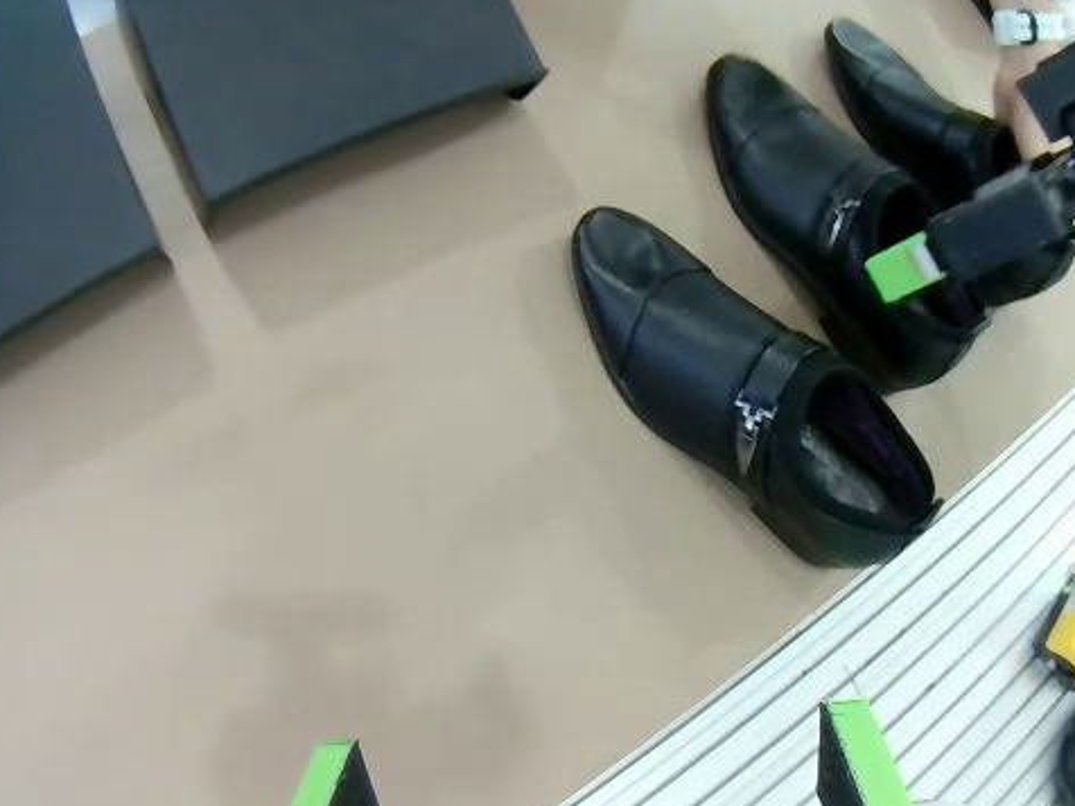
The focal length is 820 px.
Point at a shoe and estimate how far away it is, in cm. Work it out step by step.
Pixel: (723, 382)
Edges: (572, 244), (913, 536)
Apparent size = √((913 - 572)² + (536 - 244)²) = 449 px
Real size ≈ 26.3 cm
Distance = focal length × real size / apparent size = 820 × 26.3 / 449 = 48.0 cm
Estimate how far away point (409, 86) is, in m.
0.408
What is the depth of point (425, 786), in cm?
42.8
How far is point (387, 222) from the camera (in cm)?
46.5
